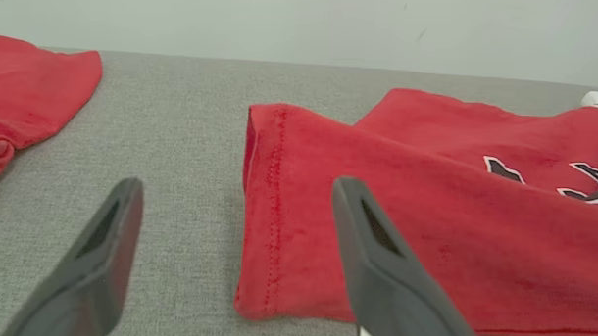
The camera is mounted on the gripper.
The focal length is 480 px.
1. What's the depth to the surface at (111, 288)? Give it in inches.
Roughly 3.2 inches.
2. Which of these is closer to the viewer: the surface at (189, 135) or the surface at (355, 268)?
The surface at (355, 268) is nearer.
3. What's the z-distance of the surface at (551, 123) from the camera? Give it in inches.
Estimated at 14.6 inches.
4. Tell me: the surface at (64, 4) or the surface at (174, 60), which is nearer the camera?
That's the surface at (174, 60).
